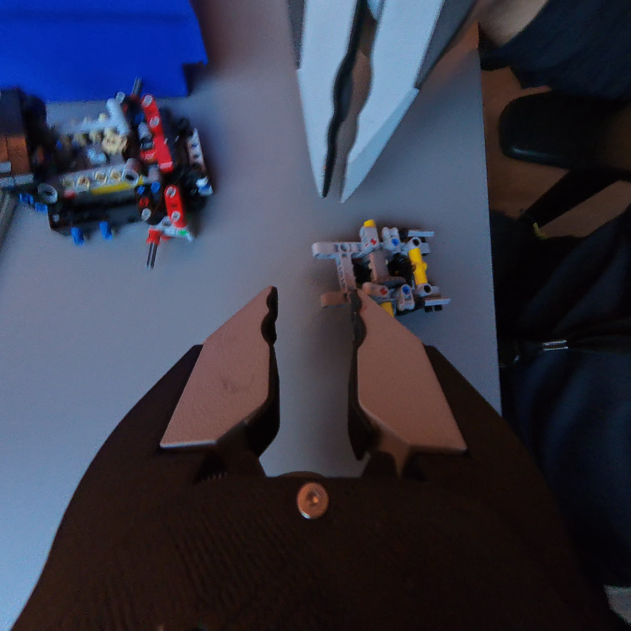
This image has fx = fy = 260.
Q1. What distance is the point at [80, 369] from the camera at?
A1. The point at [80, 369] sits about 15.2 cm away.

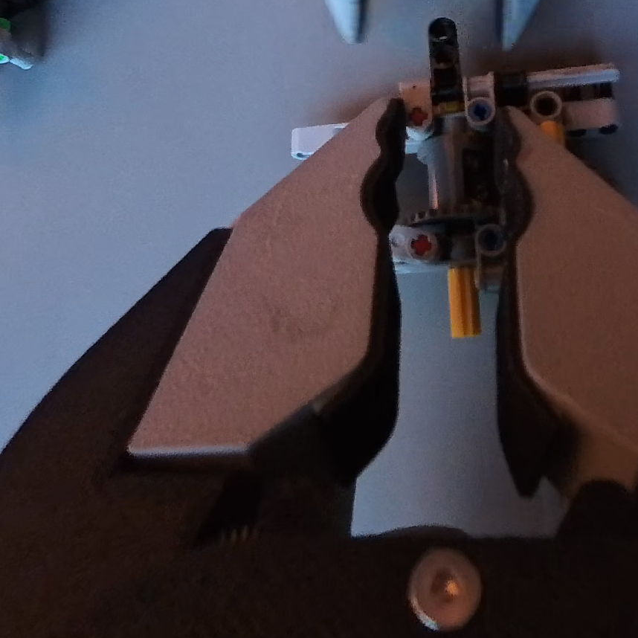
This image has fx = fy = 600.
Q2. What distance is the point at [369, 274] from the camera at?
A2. The point at [369, 274] sits about 8.9 cm away.

